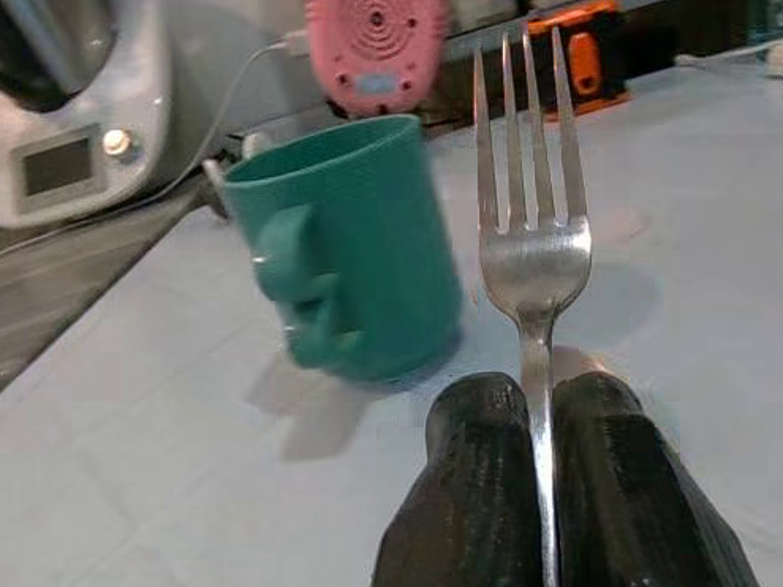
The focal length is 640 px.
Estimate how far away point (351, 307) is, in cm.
22.4
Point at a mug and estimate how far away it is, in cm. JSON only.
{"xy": [359, 252], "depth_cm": 21.8}
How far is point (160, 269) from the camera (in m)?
0.520
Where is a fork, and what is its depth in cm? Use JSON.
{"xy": [529, 234], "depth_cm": 13.0}
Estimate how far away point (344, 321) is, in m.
0.226
